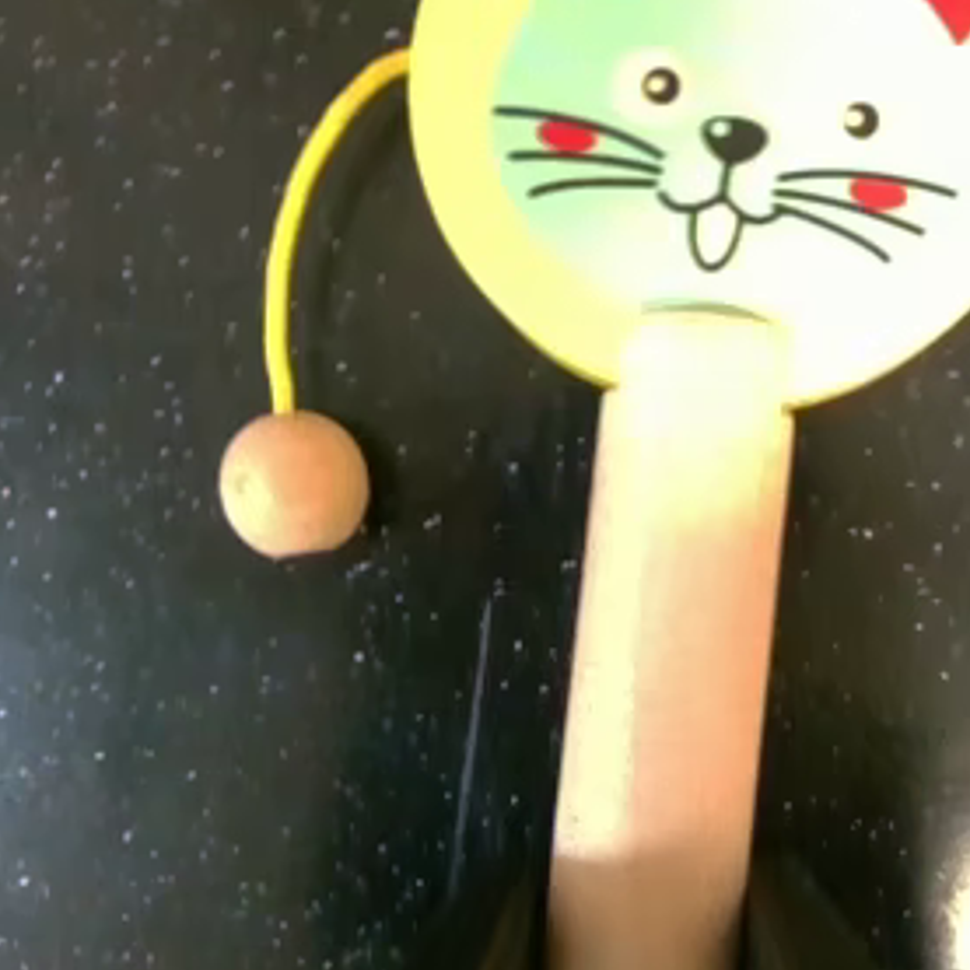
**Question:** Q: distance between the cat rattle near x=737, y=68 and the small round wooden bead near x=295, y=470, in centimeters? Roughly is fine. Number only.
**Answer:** 4

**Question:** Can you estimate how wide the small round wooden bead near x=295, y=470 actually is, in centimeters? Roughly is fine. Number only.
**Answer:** 1

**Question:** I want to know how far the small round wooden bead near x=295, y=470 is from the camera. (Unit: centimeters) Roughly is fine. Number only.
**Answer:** 9

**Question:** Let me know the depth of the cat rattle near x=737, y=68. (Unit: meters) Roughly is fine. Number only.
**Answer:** 0.08

